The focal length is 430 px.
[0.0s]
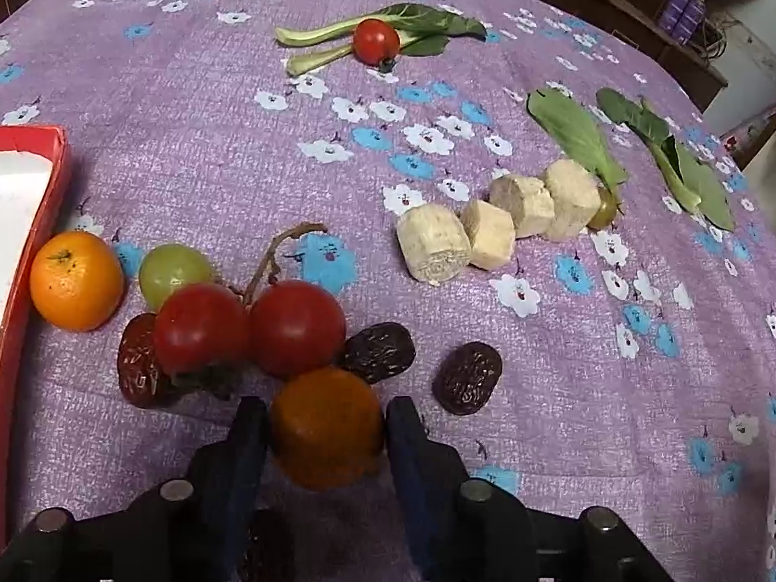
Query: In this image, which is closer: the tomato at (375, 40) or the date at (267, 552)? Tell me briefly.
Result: The date is closest.
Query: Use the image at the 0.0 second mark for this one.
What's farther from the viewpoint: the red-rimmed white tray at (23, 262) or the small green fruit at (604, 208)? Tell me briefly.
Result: I'd go with the small green fruit.
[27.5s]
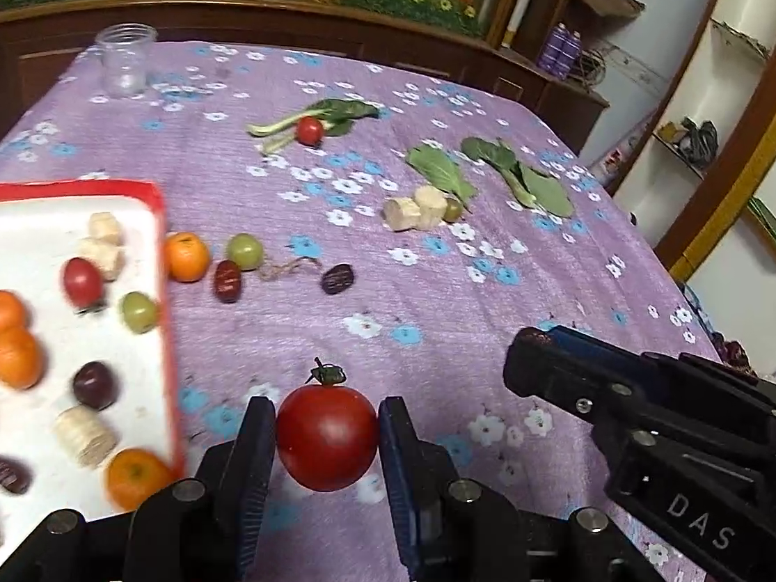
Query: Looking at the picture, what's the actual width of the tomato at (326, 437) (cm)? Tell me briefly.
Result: Something like 3.2 cm.
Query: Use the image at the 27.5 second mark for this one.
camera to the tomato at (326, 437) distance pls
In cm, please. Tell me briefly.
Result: Maybe 11.4 cm.
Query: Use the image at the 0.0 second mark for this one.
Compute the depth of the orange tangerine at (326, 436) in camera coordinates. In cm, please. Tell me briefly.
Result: That's 10.8 cm.
